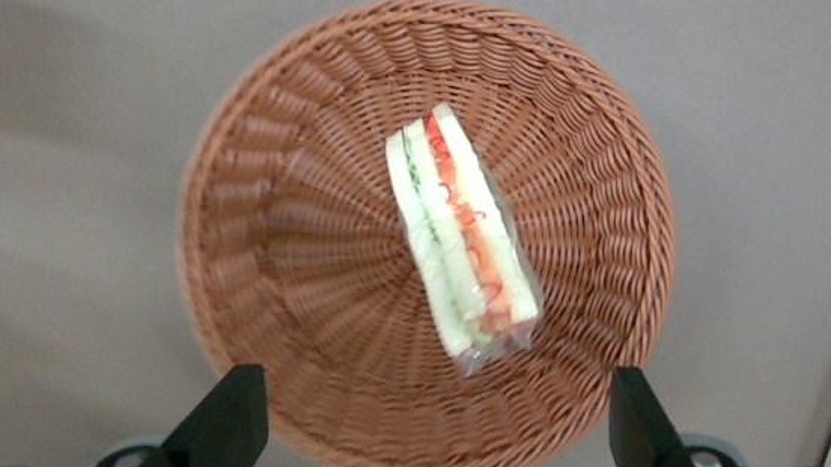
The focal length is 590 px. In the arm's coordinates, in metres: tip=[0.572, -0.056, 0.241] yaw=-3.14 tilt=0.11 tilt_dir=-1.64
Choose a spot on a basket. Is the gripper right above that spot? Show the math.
Basket: at (301, 256)
Where the gripper would land: (457, 286)
Error right in the image ≈ -0.107 m
Error up in the image ≈ -0.004 m
Image right, in the arm's axes = (cos(yaw), sin(yaw)) = (cos(-3.14), sin(-3.14)) = (-1.000, -0.002)
Image up, in the arm's axes = (-sin(yaw), cos(yaw)) = (0.002, -1.000)
Move = error right * image right + error up * image up = -0.107 * (-1.000, -0.002) + (-0.004) * (0.002, -1.000) = (0.107, 0.004) m
New position = tip + move = (0.572, -0.056) + (0.107, 0.004) = (0.679, -0.052) m
Length of the move = sqrt(0.107^2 + 0.004^2) = 0.107 m
Lined up (within 0.02 m)? 0.107 >= 0.02, so no
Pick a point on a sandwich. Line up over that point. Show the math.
Sandwich: at (459, 243)
Where the gripper would land: (457, 286)
Error right in the image ≈ 0.001 m
Error up in the image ≈ 0.018 m
Image right, in the arm's axes = (cos(yaw), sin(yaw)) = (cos(-3.14), sin(-3.14)) = (-1.000, -0.002)
Image up, in the arm's axes = (-sin(yaw), cos(yaw)) = (0.002, -1.000)
Move = error right * image right + error up * image up = 0.001 * (-1.000, -0.002) + 0.018 * (0.002, -1.000) = (-0.001, -0.018) m
New position = tip + move = (0.572, -0.056) + (-0.001, -0.018) = (0.571, -0.074) m
Length of the move = sqrt((-0.001)^2 + (-0.018)^2) = 0.018 m
Lined up before moving (within 0.02 m)? 0.018 < 0.02, so yes
